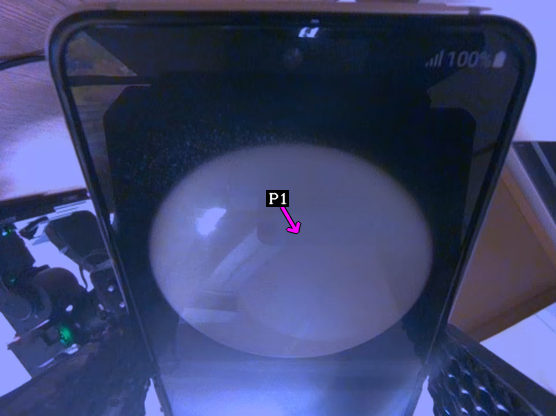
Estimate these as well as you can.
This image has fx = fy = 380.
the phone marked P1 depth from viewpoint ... 0.071 m
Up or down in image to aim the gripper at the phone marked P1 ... up
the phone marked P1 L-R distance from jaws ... 0.001 m to the right
